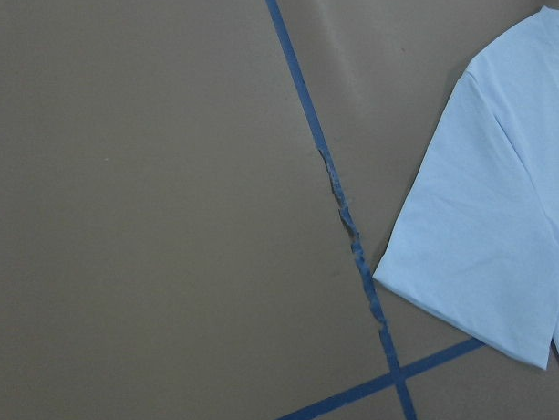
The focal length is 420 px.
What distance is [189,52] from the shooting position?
38.1cm

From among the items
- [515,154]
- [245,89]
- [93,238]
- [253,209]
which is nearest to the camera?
[93,238]

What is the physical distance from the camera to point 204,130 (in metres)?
0.366

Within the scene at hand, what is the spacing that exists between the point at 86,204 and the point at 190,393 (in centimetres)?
16.5

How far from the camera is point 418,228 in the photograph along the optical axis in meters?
0.386

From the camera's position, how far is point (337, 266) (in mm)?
362

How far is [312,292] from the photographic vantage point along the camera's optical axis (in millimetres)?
352

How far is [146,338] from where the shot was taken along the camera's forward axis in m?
0.317

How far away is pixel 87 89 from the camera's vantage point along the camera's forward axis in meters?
0.353

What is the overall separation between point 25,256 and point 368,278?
0.270 m

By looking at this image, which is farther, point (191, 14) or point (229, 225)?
point (191, 14)

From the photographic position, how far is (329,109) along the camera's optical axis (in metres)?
0.397

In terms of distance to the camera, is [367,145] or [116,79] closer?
[116,79]

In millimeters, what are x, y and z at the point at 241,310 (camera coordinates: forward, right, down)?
(336, -30, 80)

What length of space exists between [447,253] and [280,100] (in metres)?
0.206

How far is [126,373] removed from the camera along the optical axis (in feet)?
1.011

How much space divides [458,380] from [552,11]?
0.434 meters

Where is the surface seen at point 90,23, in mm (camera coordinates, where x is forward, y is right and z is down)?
(369, -163, -162)

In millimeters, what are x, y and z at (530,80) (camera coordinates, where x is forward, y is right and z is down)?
(459, 274, -141)

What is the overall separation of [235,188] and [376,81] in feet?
0.589

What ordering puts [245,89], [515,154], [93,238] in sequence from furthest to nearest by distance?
[515,154] > [245,89] > [93,238]

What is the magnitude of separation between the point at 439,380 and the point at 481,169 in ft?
0.668

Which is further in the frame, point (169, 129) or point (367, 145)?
point (367, 145)
